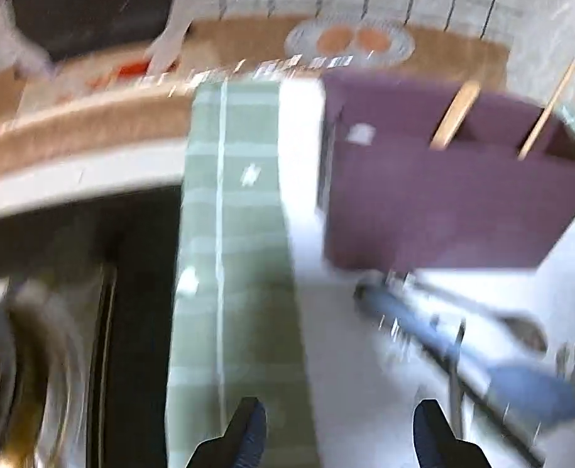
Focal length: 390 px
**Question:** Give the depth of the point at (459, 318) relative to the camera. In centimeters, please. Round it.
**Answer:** 24 centimeters.

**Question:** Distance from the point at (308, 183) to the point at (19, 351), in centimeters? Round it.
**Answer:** 24 centimeters.

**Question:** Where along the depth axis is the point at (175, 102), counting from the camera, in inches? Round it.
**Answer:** 13 inches.

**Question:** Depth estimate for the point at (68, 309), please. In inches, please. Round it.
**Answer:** 9 inches.

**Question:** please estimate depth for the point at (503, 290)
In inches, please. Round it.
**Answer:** 10 inches.

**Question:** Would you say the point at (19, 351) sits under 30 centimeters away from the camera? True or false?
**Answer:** True.

